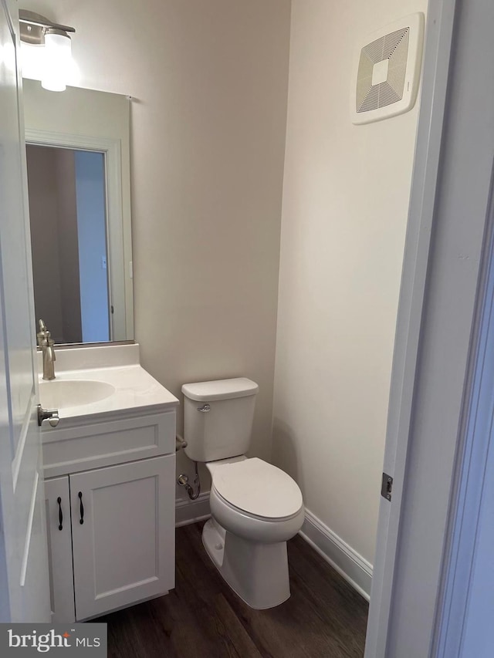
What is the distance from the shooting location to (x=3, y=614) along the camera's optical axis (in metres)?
0.61

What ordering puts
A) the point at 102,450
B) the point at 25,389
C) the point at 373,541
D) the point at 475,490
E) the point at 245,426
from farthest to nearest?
1. the point at 245,426
2. the point at 373,541
3. the point at 102,450
4. the point at 25,389
5. the point at 475,490

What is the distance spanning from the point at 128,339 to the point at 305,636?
1360 mm

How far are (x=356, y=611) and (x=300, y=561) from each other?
346 millimetres

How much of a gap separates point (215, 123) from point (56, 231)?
0.86 meters

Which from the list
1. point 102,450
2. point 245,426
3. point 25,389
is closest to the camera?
point 25,389

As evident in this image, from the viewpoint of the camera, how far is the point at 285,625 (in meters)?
1.72

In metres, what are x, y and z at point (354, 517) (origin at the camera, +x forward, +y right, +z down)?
(1.94, 0.46, 0.80)

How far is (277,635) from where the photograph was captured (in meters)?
1.68

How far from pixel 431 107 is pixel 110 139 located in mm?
1489

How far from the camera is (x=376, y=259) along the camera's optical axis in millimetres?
1745

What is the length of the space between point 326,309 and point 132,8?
4.77 ft

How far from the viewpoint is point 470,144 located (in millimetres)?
637

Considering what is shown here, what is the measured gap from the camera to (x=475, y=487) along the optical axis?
26.7 inches

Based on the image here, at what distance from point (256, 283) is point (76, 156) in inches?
39.1

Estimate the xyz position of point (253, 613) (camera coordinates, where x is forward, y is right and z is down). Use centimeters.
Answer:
(177, 3, 111)

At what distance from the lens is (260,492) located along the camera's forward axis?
1823mm

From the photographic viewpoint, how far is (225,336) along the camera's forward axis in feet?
7.43

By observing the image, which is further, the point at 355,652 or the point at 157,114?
the point at 157,114

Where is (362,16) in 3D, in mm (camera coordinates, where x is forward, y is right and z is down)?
(1722, 437, -1184)

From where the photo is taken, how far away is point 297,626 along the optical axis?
172cm

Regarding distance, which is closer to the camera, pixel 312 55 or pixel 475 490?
pixel 475 490

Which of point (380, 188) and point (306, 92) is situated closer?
point (380, 188)
